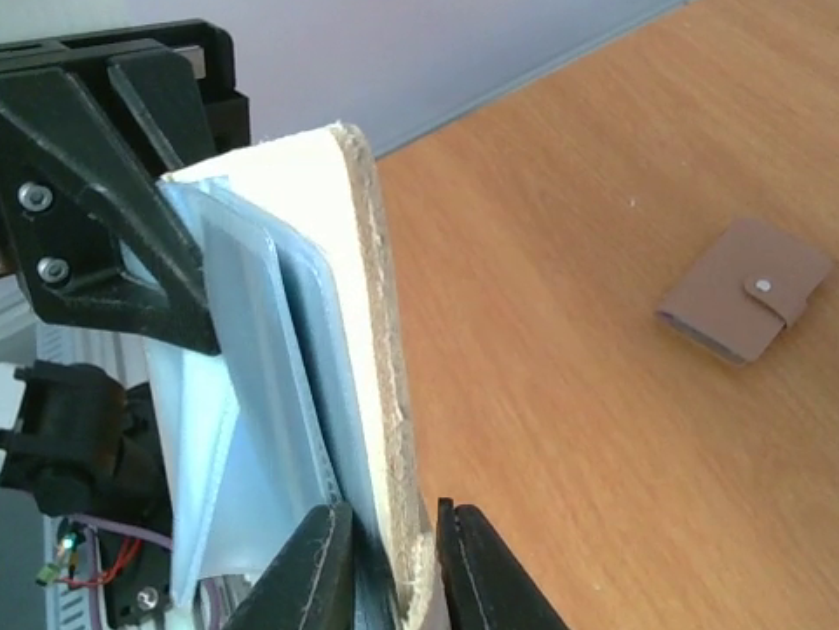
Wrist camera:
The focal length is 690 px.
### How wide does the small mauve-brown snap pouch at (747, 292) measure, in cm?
7.7

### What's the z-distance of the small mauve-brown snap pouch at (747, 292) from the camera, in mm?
481

